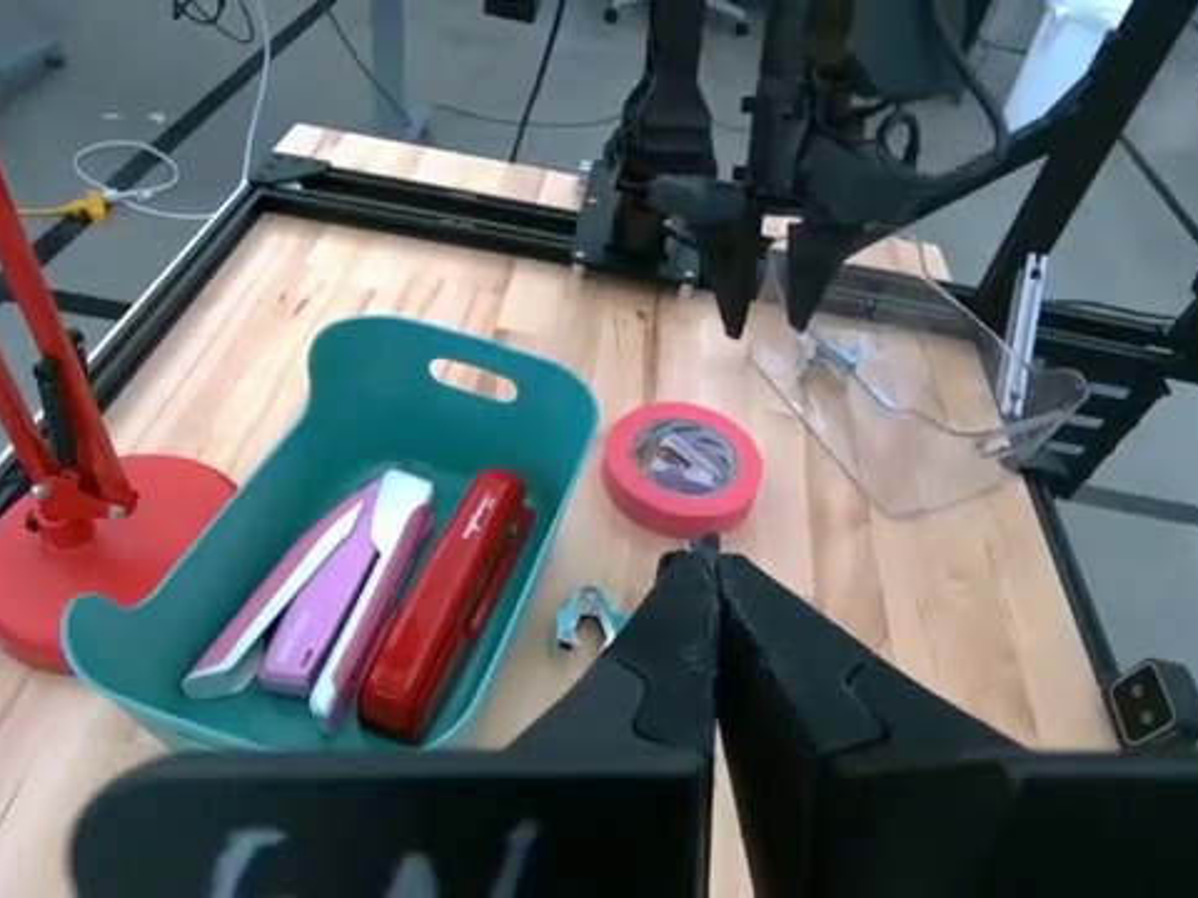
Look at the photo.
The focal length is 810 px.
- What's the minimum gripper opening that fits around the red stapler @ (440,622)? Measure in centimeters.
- About 4 centimeters.
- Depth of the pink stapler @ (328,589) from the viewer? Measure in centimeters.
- Looks like 46 centimeters.
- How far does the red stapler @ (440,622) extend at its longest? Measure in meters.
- My estimate is 0.17 meters.
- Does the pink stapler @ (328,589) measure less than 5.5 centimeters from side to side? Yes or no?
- no
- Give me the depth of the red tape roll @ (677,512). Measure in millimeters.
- Its depth is about 569 millimeters.
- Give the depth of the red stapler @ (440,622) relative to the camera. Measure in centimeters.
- Estimated at 44 centimeters.
